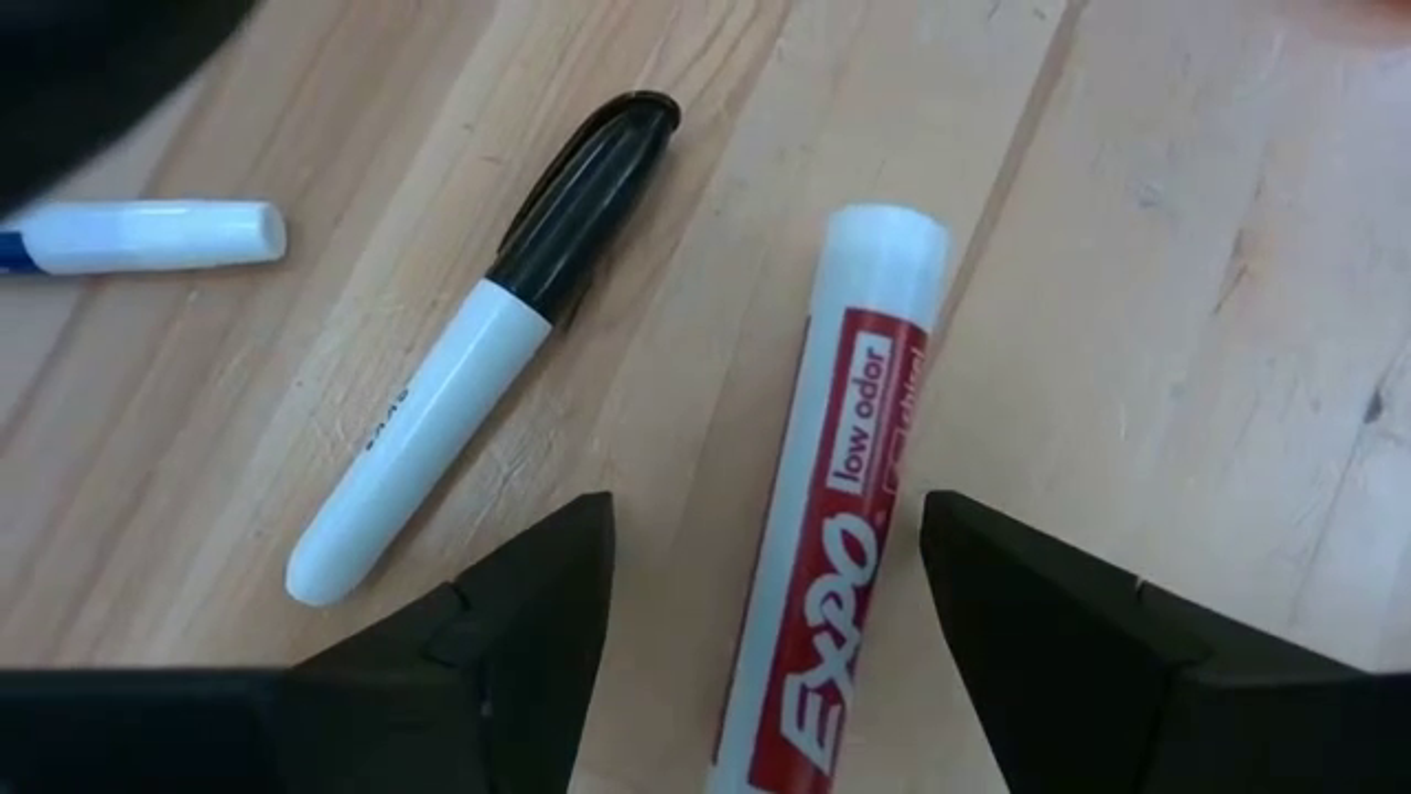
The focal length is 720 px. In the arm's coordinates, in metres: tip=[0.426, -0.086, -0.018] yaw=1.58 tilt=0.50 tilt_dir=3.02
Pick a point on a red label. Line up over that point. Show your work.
Red label: at (834, 530)
Going straight down, the gripper lands at: (776, 528)
Gap right in the picture: about 0.005 m
Gap up in the picture: about 0.000 m
Picture right, in the arm's axes = (cos(yaw), sin(yaw)) = (cos(1.58), sin(1.58)) = (-0.009, 1.000)
Picture up, in the arm's axes = (-sin(yaw), cos(yaw)) = (-1.000, -0.009)
Move = gap right * picture right + gap up * picture up = 0.005 * (-0.009, 1.000) + 0.000 * (-1.000, -0.009) = (0.000, 0.005) m
Goal = tip + move = (0.426, -0.086) + (0.000, 0.005) = (0.426, -0.081) m
Length of the move = sqrt(0.000^2 + 0.005^2) = 0.005 m
Lined up already (within 0.02 m)? 0.005 < 0.02, so yes
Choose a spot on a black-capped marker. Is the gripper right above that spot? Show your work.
Black-capped marker: at (477, 351)
Going straight down, the gripper lands at: (776, 528)
Gap right in the picture: about -0.042 m
Gap up in the picture: about 0.024 m
Picture right, in the arm's axes = (cos(yaw), sin(yaw)) = (cos(1.58), sin(1.58)) = (-0.009, 1.000)
Picture up, in the arm's axes = (-sin(yaw), cos(yaw)) = (-1.000, -0.009)
Move = gap right * picture right + gap up * picture up = -0.042 * (-0.009, 1.000) + 0.024 * (-1.000, -0.009) = (-0.024, -0.042) m
Goal = tip + move = (0.426, -0.086) + (-0.024, -0.042) = (0.402, -0.128) m
Length of the move = sqrt((-0.024)^2 + (-0.042)^2) = 0.048 m
Lined up (within 0.02 m)? 0.048 >= 0.02, so no
